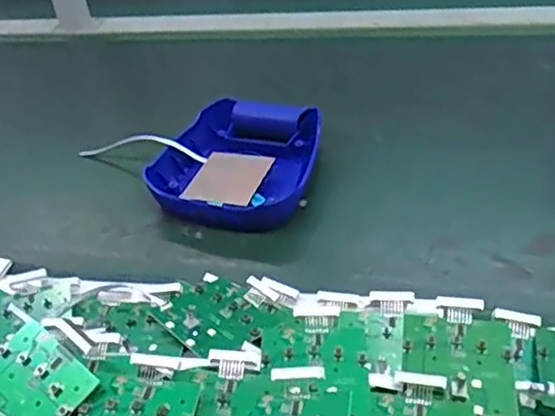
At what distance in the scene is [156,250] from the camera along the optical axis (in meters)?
0.647

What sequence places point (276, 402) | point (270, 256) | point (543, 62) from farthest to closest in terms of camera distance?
point (543, 62) > point (270, 256) > point (276, 402)

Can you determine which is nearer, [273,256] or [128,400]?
[128,400]

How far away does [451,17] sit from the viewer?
3.096ft

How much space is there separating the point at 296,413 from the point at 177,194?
35.1 cm

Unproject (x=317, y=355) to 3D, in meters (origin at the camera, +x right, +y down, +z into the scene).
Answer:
(0.029, 0.106, 0.461)

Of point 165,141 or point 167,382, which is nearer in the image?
point 167,382

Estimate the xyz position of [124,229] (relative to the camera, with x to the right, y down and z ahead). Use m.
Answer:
(-0.162, 0.023, 0.681)

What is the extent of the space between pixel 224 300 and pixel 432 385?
182 millimetres

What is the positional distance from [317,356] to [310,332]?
0.85 inches

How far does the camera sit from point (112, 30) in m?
1.092

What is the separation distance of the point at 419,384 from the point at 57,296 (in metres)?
0.320

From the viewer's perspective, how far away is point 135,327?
519 millimetres

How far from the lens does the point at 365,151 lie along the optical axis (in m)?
0.727

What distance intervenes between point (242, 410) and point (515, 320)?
8.69 inches

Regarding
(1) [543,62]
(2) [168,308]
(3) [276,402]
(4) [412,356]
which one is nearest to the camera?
(3) [276,402]

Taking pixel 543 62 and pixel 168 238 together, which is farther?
pixel 543 62

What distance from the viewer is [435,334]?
47.5 cm

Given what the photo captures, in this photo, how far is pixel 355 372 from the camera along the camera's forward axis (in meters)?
0.449

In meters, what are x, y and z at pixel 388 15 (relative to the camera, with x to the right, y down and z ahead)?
(0.164, -0.284, 0.971)

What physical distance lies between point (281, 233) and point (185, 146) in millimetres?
172

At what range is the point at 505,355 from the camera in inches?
17.95

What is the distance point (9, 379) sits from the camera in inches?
16.98
